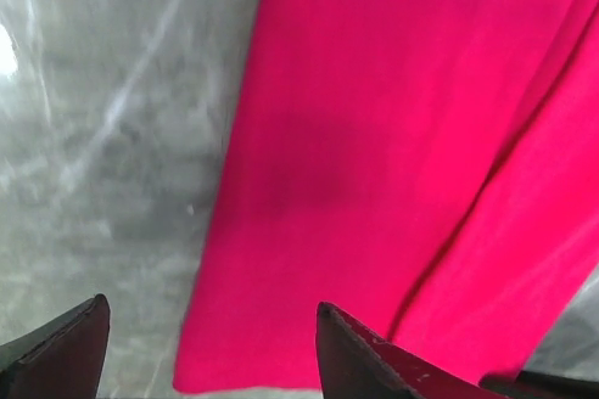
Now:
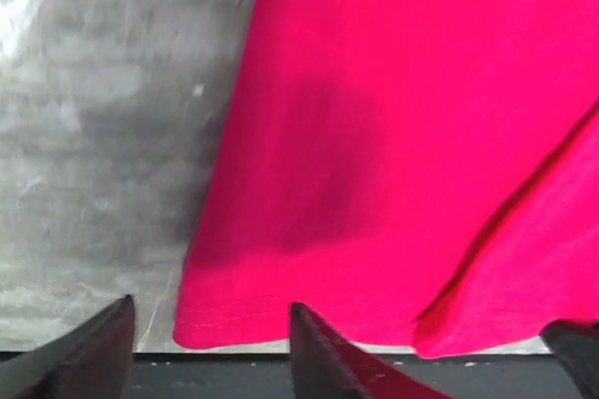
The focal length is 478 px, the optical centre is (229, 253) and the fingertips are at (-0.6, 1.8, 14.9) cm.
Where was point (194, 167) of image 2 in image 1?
[187, 259]
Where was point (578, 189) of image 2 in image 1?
[485, 252]
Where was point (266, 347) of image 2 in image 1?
[248, 395]
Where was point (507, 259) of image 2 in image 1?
[429, 321]
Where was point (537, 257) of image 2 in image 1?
[455, 319]
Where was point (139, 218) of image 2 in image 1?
[148, 294]
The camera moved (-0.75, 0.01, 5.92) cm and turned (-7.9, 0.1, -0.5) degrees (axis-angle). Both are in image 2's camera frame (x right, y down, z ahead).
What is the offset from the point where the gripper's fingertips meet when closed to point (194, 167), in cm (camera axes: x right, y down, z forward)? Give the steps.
Match in image 1: (187, 259)
Lens distortion: small, but the parallax is too slight for a reliable depth
Depth ≈ 14.3 cm
Right of the camera = (x - centre x) * depth / focal length = (194 - 229) * 14.3 / 478 = -1.0 cm
Down from the camera = (y - centre y) * depth / focal length = (167 - 253) * 14.3 / 478 = -2.6 cm
Offset = (right, down, depth) - fingertips = (-1.0, -2.6, 14.3) - (-0.6, 1.8, 14.9) = (-0.4, -4.4, -0.6) cm
If I closed now, would that point be between the fingertips? no
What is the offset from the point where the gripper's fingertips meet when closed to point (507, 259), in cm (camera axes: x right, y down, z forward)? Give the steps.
Match in image 1: (429, 321)
Lens distortion: small
With the camera's turn undone = (429, 321) rotated by (7.9, -0.1, 0.5) degrees = (426, 256)
Disparity in x = 426 - 507 = -81 px
Pixels from centre = 426 - 229 = 197 px
Depth = (focal length * move right - pixels from centre * move ahead) / disparity = (478 * (-0.75) - 197 * 5.92) / (-81) = (-358.5 - 1166.24) / (-81) = -1524.74 / (-81) = 18.8 cm
Right of the camera = (x - centre x) * depth / focal length = (507 - 229) * 18.8 / 478 = 10.9 cm
Down from the camera = (y - centre y) * depth / focal length = (259 - 253) * 18.8 / 478 = 0.2 cm
Offset = (right, down, depth) - fingertips = (10.9, 0.2, 18.8) - (-0.6, 1.8, 14.9) = (11.5, -1.6, 3.9) cm
If I closed now, would that point be between the fingertips? no
